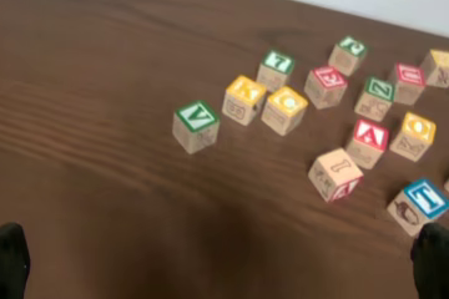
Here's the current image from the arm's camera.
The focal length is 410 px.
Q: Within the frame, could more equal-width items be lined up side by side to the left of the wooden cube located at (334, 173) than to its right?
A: yes
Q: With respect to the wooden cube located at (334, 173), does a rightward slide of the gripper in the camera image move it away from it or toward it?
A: toward it
